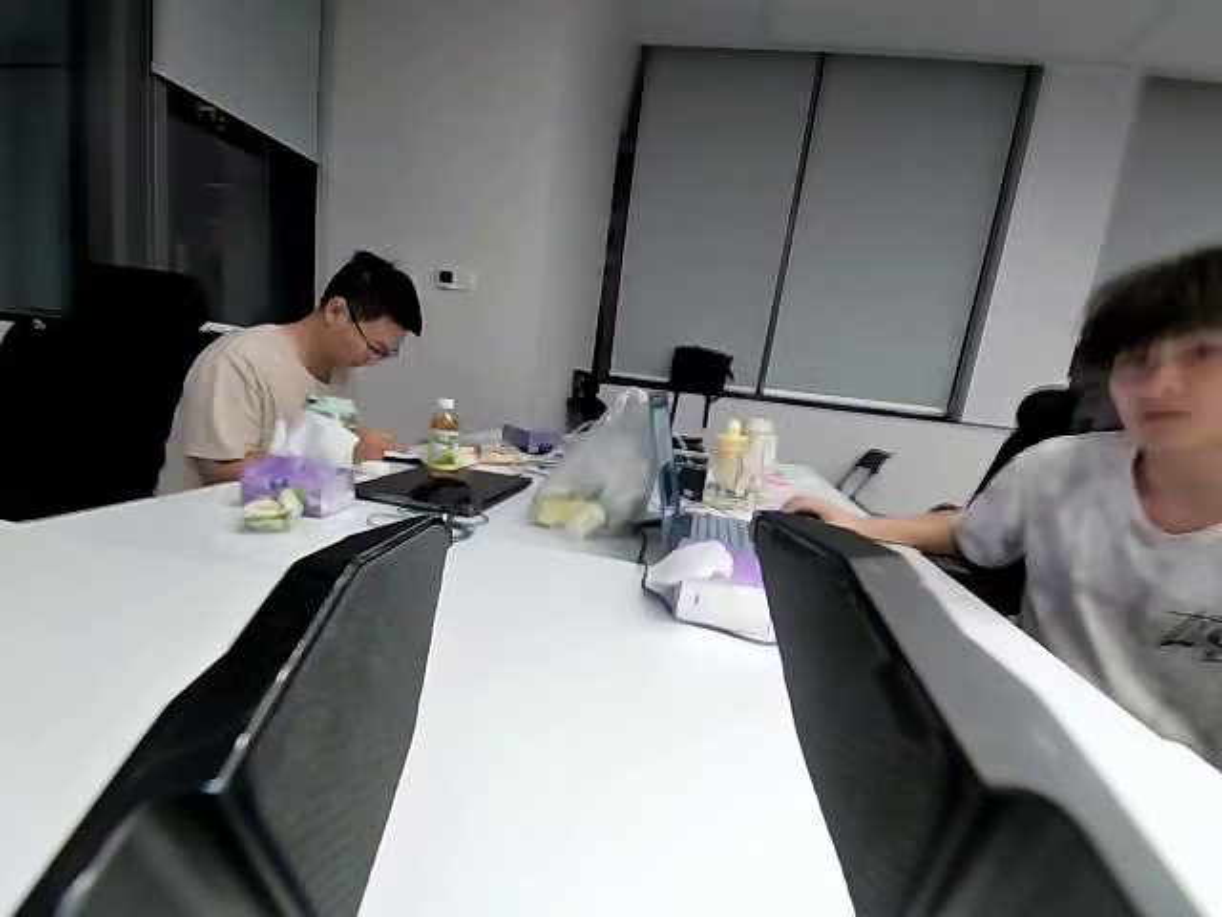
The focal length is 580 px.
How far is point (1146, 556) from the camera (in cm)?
72.8
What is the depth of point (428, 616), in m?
0.097
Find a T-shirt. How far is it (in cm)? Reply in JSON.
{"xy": [1121, 600], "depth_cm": 74.9}
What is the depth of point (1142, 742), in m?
0.496
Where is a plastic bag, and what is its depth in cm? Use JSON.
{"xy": [604, 478], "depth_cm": 89.9}
